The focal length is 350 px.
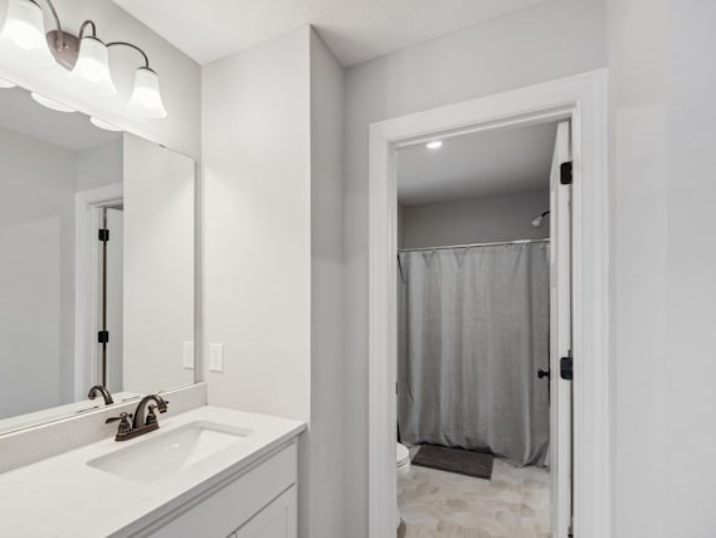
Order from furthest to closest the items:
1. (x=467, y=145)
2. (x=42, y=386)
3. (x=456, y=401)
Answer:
(x=456, y=401) → (x=467, y=145) → (x=42, y=386)

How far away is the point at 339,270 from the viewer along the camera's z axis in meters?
1.59

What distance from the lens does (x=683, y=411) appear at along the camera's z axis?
69 cm

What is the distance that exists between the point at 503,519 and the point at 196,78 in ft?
9.66

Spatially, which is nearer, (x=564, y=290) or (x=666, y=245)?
(x=666, y=245)

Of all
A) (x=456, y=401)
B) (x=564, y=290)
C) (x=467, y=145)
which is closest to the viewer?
(x=564, y=290)

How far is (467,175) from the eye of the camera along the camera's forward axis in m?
3.21

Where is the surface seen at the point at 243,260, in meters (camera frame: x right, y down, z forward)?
(-0.49, -0.04, 1.50)

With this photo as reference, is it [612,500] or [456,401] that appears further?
[456,401]

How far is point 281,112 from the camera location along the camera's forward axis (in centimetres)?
144

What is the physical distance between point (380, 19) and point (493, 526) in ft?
8.77

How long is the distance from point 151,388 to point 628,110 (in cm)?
186

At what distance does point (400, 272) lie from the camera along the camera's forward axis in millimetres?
3584

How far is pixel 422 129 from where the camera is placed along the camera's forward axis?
1.50 meters

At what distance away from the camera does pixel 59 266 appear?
1.13m

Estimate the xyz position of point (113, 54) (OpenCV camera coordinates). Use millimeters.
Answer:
(-918, -803, 1303)

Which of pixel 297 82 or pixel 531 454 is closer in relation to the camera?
pixel 297 82

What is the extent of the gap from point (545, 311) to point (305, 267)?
2.37 metres

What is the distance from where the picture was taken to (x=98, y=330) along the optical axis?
4.09ft

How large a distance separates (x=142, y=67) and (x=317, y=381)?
1393 mm

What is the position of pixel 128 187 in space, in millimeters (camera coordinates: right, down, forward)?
(-893, -319, 1353)

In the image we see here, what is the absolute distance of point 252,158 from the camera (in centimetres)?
150

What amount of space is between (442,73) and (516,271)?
6.74 ft
